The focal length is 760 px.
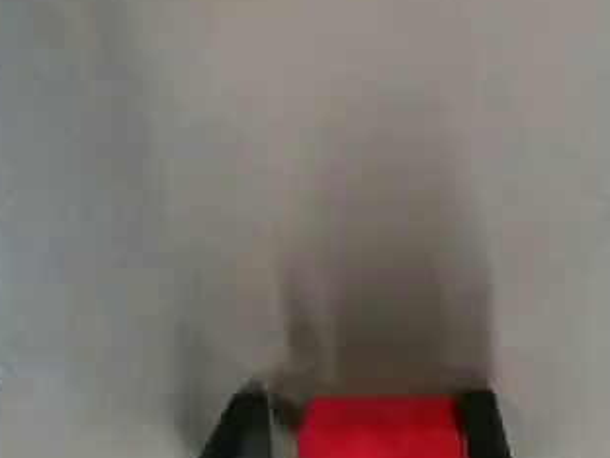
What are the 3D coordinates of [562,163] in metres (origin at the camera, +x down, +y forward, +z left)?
(-0.012, 0.138, -0.049)

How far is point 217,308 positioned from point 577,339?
7.2 centimetres

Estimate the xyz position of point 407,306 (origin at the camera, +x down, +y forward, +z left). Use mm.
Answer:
(15, 151, -21)

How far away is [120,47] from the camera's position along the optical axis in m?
0.146

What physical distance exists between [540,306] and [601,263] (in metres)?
0.015

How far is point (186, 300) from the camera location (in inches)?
6.20

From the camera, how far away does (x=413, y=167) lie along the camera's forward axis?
14.3 cm

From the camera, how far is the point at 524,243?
14.4 cm

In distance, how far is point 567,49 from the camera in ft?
0.435

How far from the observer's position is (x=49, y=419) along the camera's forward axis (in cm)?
16.9

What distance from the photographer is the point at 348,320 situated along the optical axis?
6.05 inches

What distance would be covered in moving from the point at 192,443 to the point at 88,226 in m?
0.050

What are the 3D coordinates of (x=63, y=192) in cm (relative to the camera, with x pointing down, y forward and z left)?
(-0.7, 15.5, 4.6)

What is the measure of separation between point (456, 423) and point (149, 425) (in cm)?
6.4

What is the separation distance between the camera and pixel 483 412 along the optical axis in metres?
0.138

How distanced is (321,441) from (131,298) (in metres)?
0.047

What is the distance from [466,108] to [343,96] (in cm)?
2.3

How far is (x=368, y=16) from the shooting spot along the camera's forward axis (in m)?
0.137
